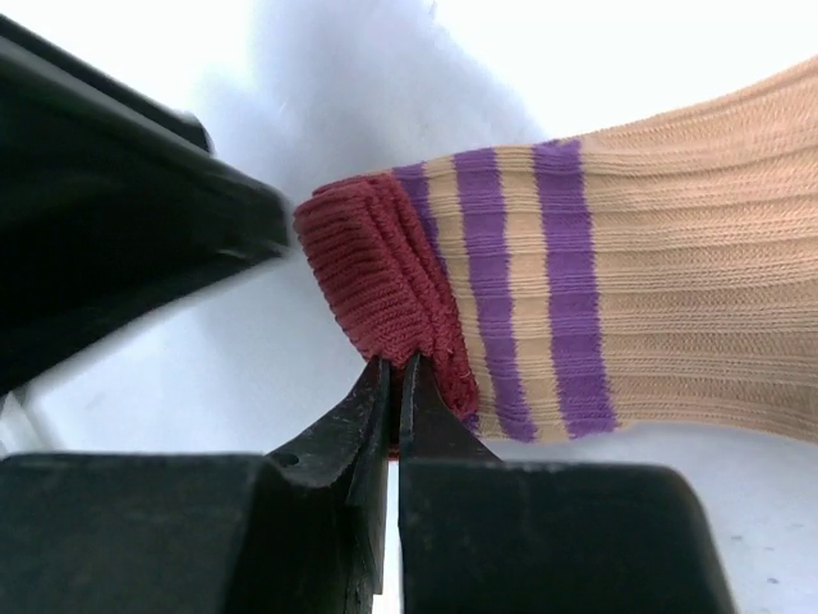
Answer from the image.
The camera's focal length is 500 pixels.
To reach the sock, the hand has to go right.
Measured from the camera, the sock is 127 millimetres away.
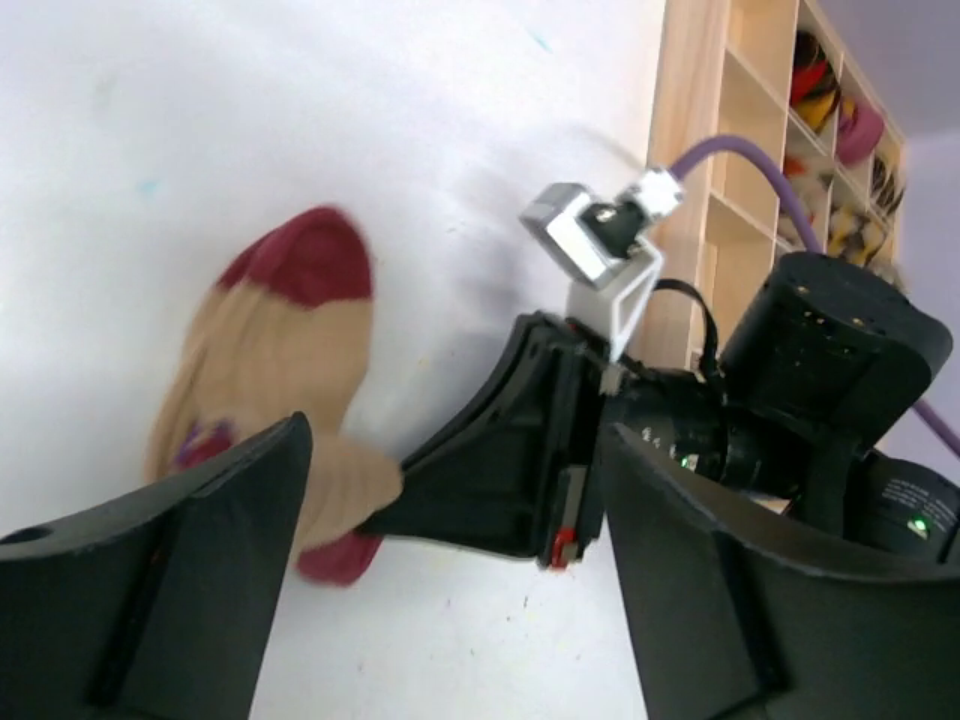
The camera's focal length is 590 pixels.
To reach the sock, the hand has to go left.
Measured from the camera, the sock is 245 millimetres away.
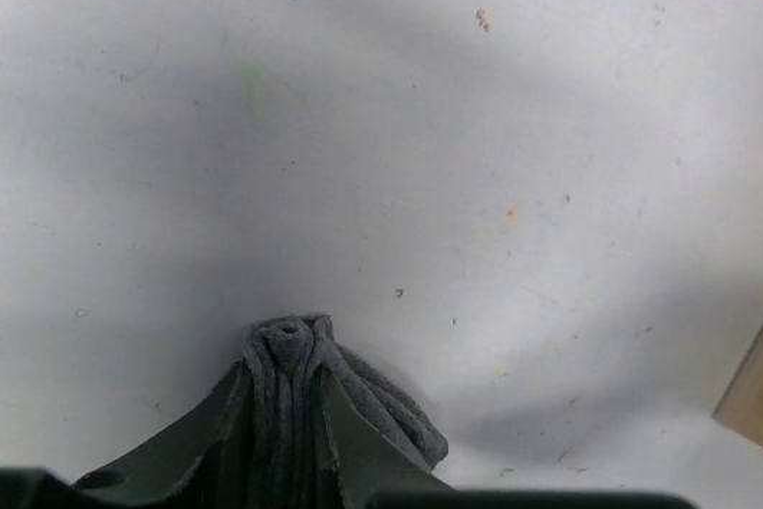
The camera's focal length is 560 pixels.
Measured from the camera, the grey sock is 150 millimetres away.
